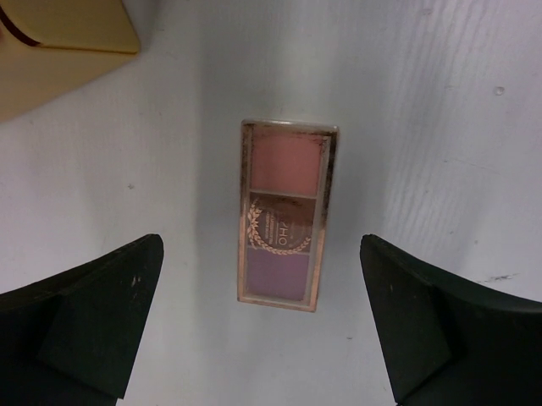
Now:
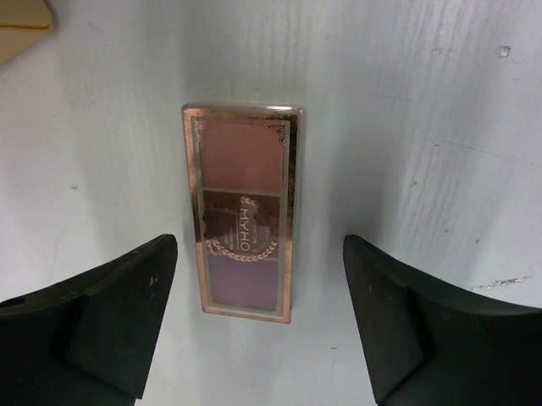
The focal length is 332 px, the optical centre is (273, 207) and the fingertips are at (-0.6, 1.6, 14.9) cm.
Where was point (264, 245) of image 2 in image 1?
[299, 240]
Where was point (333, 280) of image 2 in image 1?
[355, 274]
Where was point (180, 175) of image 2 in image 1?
[232, 178]
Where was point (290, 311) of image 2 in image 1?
[316, 301]
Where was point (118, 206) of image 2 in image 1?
[169, 204]
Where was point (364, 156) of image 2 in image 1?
[387, 168]
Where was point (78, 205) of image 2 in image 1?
[131, 203]
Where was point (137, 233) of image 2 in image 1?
[183, 227]
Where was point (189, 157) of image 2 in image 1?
[243, 163]
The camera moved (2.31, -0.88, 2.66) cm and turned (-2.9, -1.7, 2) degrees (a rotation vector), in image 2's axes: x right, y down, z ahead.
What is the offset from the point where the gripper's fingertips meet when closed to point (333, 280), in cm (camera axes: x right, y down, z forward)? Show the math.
In image 1: (355, 274)
Lens distortion: small
With the camera's turn undone = (355, 274) rotated by (2.9, 1.7, -2) degrees = (367, 254)
Parallax in x = 367 − 333 = 34 px
Pixels from centre = 367 − 273 = 94 px
Depth = (focal length × move right − pixels from centre × move ahead) / parallax = (332 × 2.31 − 94 × 2.66) / 34 = (766.92 − 250.04) / 34 = 516.88 / 34 = 15.2 cm
Right of the camera = (x − centre x) × depth / focal length = (333 − 273) × 15.2 / 332 = 2.7 cm
Down from the camera = (y − centre y) × depth / focal length = (280 − 207) × 15.2 / 332 = 3.3 cm
From the fingertips = (right, down, depth) − fingertips = (2.7, 3.3, 15.2) − (-0.6, 1.6, 14.9) = (3.3, 1.7, 0.3) cm
Is that point where the fingertips would close? maybe
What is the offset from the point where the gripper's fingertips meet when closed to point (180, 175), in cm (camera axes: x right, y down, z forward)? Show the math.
In image 1: (232, 178)
Lens distortion: small
With the camera's turn undone = (232, 178) rotated by (2.9, 1.7, -2) degrees = (240, 162)
Parallax in x = 240 − 180 = 60 px
Pixels from centre = 240 − 273 = -33 px
Depth = (focal length × move right − pixels from centre × move ahead) / parallax = (332 × 2.31 − (-33) × 2.66) / 60 = (766.92 − (-87.78)) / 60 = 854.7 / 60 = 14.2 cm
Right of the camera = (x − centre x) × depth / focal length = (180 − 273) × 14.2 / 332 = -4.0 cm
Down from the camera = (y − centre y) × depth / focal length = (175 − 207) × 14.2 / 332 = -1.4 cm
From the fingertips = (right, down, depth) − fingertips = (-4.0, -1.4, 14.2) − (-0.6, 1.6, 14.9) = (-3.4, -3.0, -0.7) cm
Is that point where the fingertips would close? no
